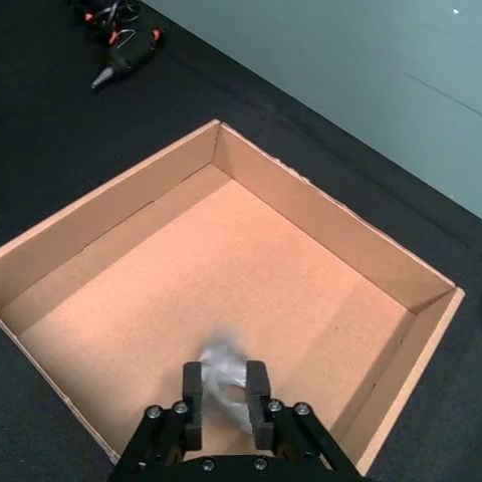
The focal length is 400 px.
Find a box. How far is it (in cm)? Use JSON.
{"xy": [209, 238], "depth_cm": 27.8}
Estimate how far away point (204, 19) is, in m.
0.771
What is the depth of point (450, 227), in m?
0.321
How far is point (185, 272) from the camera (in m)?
0.259
